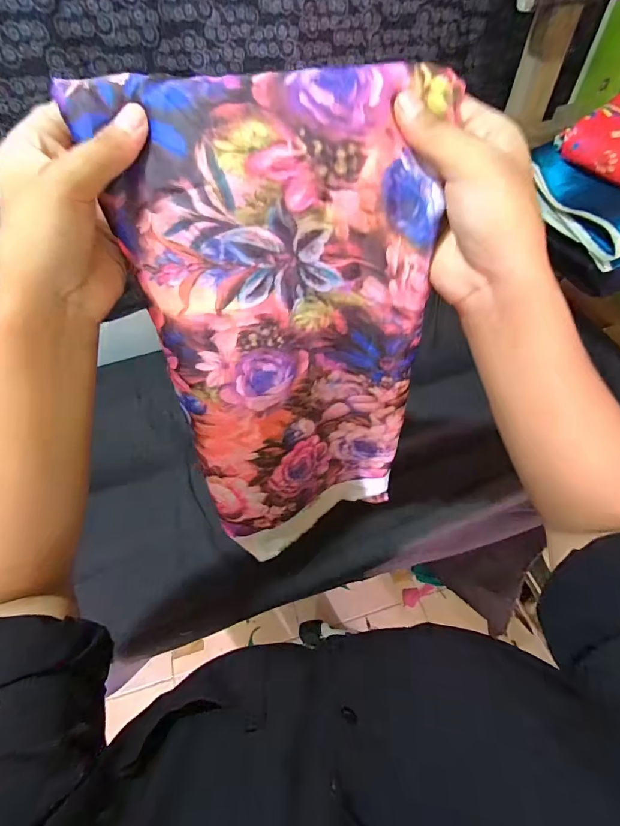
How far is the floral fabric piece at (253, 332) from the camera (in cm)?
31.6
